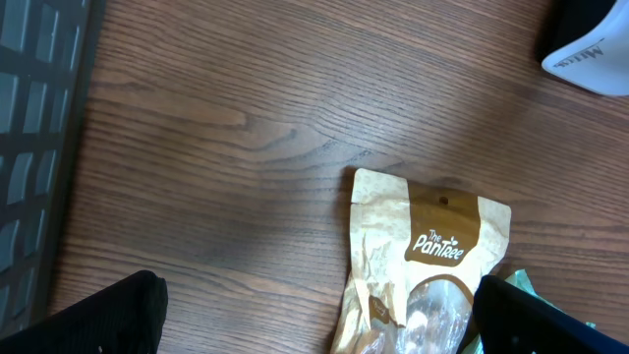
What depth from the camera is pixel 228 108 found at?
242 millimetres

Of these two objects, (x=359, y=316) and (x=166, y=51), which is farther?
(x=359, y=316)

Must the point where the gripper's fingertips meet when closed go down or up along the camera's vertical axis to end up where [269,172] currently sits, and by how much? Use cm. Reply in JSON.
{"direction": "up", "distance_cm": 3.8}

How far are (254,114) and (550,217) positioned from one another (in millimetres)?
281

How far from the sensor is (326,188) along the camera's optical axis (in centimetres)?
26.0

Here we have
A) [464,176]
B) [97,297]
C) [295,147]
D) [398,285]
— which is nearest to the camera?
[97,297]

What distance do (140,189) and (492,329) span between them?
0.239 m

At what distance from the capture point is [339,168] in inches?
10.21

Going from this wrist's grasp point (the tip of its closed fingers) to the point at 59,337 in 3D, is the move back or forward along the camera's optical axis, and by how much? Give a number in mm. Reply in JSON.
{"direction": "back", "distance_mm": 36}

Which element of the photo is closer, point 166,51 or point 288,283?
point 166,51

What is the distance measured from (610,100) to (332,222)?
10.88 inches

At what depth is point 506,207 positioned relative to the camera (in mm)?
281

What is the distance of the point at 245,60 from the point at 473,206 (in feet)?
0.709

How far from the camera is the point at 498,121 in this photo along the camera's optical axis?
274mm

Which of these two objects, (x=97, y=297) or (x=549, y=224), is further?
(x=549, y=224)

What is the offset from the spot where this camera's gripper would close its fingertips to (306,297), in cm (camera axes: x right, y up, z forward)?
(-0.7, -6.7, 17.2)

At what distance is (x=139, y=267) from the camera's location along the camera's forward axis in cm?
24.5

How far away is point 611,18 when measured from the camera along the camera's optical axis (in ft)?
0.694

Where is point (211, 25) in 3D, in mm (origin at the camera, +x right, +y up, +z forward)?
(-77, 113, 234)

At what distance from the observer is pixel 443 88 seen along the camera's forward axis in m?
0.264

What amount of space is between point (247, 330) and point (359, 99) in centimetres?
21.0

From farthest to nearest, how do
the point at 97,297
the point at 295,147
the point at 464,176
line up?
the point at 464,176
the point at 295,147
the point at 97,297

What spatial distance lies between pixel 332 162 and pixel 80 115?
0.617 ft

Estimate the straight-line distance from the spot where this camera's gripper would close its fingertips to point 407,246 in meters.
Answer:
0.151

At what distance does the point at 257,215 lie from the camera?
0.834ft

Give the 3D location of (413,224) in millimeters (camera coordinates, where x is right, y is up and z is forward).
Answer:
(71, -34, 232)

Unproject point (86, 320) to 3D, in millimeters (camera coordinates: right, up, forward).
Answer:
(-48, -30, 66)
